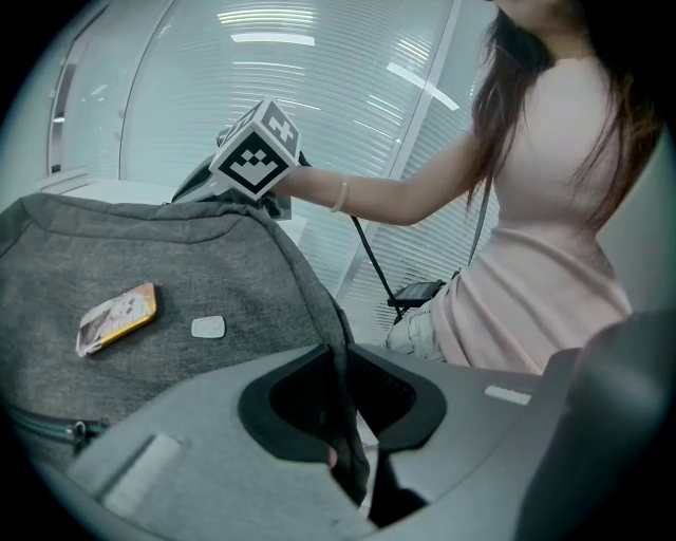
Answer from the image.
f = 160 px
[request] Seen from the camera, which is farther off, the spot at <351, 296> or the spot at <313, 192>?
[reply] spot at <351, 296>
[request] Can you tell how far the spot at <436, 150> is from the camera (cm)?
[reply] 40.2
[request] Tell me if the spot at <250, 153> is nearer to the camera than 27 centimeters.
[reply] Yes
[request] The spot at <300, 331> is less than 7 centimeters from camera, true?
[reply] No
[request] Tell me the distance from the camera to the spot at <245, 268>. [cm]
[reply] 13.1
[request] 6.4 centimeters: is the spot at <206, 258> farther than that from the camera?
[reply] Yes
